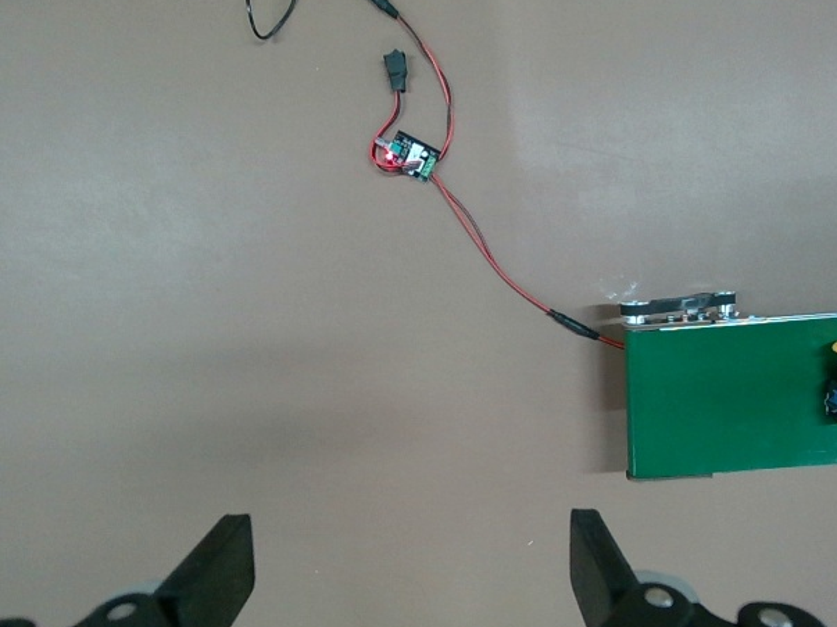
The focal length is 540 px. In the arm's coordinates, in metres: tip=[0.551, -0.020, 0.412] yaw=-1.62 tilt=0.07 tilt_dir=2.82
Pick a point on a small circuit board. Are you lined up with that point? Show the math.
Small circuit board: pixel (408, 151)
Going straight down, the gripper lands at: (446, 319)
Error right in the picture ≈ -0.034 m
Error up in the picture ≈ 0.176 m
Picture right, in the arm's axes = (cos(yaw), sin(yaw)) = (cos(-1.62), sin(-1.62)) = (-0.049, -0.999)
Picture up, in the arm's axes = (-sin(yaw), cos(yaw)) = (0.999, -0.049)
Move = error right × picture right + error up × picture up = -0.034 × (-0.049, -0.999) + 0.176 × (0.999, -0.049) = (0.177, 0.025) m
Target = tip + move = (0.551, -0.020) + (0.177, 0.025) = (0.728, 0.005) m
Distance to move = √(0.177² + 0.025²) = 0.179 m
Lined up (within 0.02 m)? 0.179 ≥ 0.02, so no
